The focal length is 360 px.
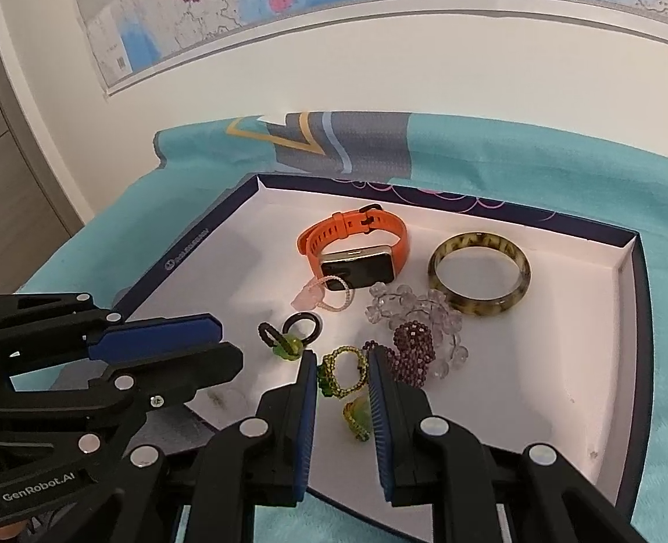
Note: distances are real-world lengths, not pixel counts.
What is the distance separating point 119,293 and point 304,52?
0.287 m

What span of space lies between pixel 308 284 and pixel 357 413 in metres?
0.091

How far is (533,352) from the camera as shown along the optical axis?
0.513ft

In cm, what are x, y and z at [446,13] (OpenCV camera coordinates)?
(8.7, -20.2, 21.6)

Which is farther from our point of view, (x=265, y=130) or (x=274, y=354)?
(x=265, y=130)

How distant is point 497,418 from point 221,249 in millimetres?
229

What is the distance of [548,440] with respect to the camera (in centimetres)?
12.4

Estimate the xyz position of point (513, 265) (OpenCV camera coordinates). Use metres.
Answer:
(0.109, -0.003, 0.198)

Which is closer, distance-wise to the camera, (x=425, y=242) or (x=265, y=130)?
(x=425, y=242)

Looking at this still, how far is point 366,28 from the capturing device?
10.21 inches

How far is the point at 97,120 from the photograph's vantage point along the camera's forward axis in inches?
25.50

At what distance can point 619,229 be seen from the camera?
0.521 feet

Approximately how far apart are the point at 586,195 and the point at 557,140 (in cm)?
4.9

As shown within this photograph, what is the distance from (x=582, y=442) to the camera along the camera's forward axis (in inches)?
4.59

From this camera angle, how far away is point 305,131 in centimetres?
35.3

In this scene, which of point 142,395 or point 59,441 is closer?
point 59,441

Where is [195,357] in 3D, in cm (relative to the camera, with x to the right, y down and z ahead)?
(-5.2, 3.2, 12.3)

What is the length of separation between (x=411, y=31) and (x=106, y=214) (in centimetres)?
44.2

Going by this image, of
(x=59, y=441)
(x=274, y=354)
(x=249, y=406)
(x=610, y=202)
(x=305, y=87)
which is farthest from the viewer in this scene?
(x=305, y=87)

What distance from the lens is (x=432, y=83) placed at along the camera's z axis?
0.875 ft

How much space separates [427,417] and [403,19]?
0.293 m

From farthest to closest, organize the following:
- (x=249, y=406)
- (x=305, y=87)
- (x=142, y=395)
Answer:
(x=305, y=87)
(x=249, y=406)
(x=142, y=395)

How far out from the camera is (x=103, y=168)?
80.8 centimetres
